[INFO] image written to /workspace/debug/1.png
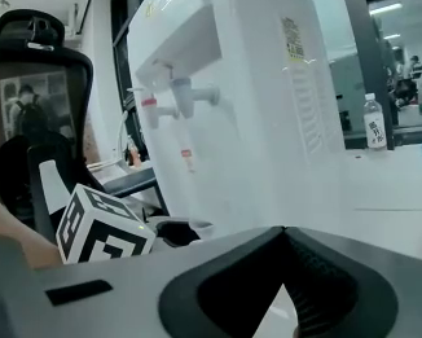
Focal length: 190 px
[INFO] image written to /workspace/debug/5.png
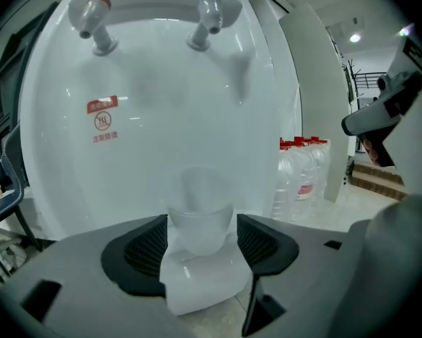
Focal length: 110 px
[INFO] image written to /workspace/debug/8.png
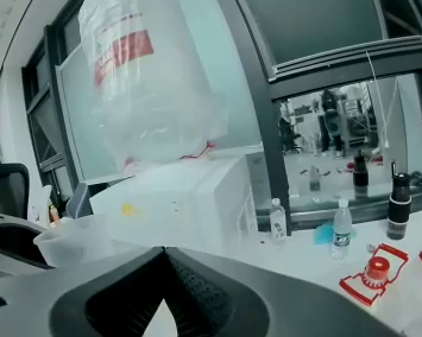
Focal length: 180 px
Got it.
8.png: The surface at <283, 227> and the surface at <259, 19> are 101.8 cm apart.
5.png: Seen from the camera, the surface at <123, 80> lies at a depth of 6.8 cm.
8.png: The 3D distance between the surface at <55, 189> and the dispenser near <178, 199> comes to 244.3 cm.
